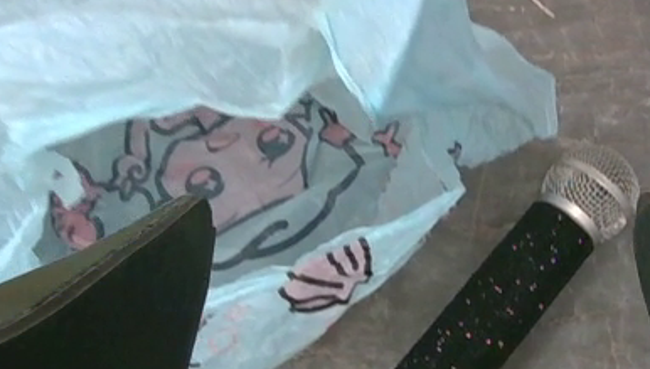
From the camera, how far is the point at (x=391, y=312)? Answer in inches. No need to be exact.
~16 in.
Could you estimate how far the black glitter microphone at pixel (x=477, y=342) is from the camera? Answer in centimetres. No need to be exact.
~34 cm.
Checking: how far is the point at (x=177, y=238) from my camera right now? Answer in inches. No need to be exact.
~5 in.
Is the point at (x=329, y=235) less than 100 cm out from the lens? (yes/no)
Yes.
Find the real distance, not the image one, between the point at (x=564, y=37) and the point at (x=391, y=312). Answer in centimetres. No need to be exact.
~21 cm.
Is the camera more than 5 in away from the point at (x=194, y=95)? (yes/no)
Yes.
